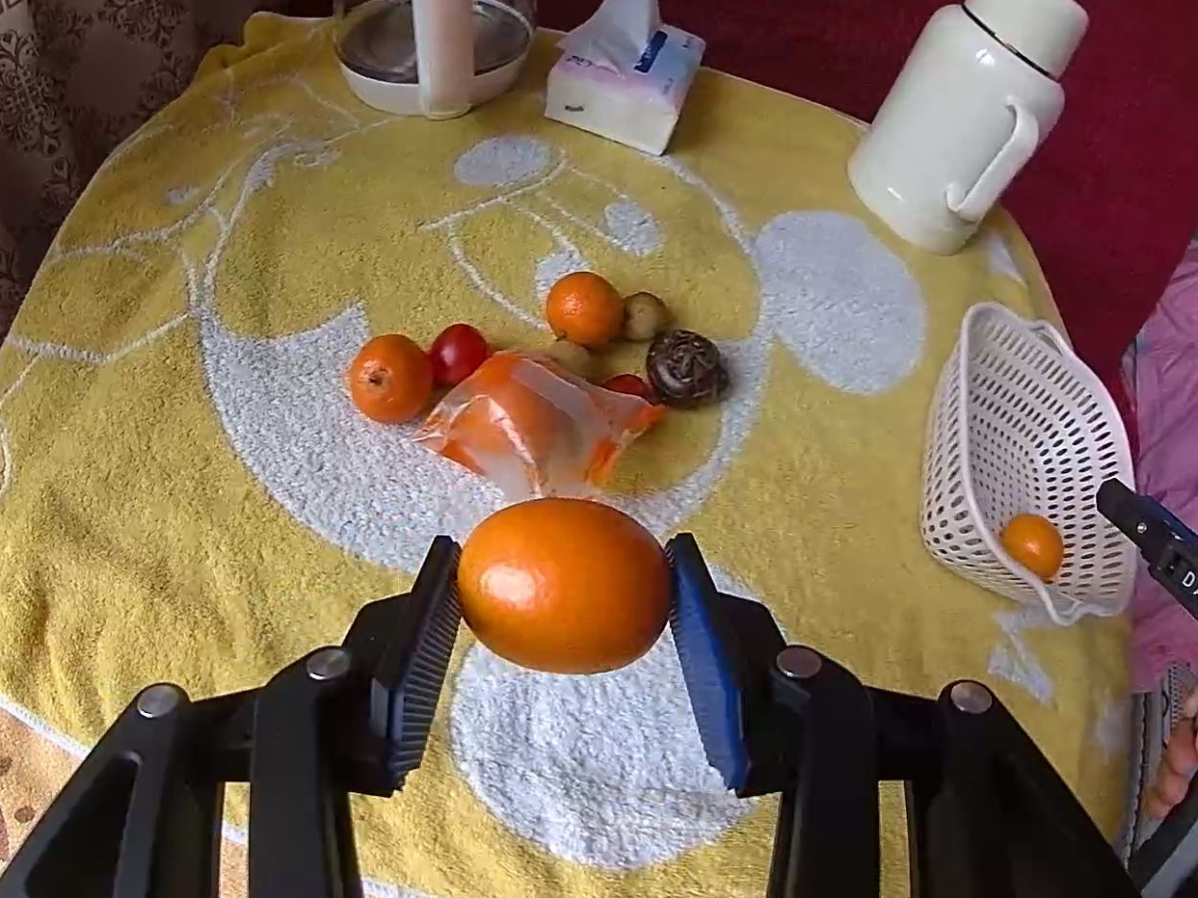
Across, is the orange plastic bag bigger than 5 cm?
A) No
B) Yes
B)
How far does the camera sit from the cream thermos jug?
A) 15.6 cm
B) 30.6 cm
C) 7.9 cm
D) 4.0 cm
B)
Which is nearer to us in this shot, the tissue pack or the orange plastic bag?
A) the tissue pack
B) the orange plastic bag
B)
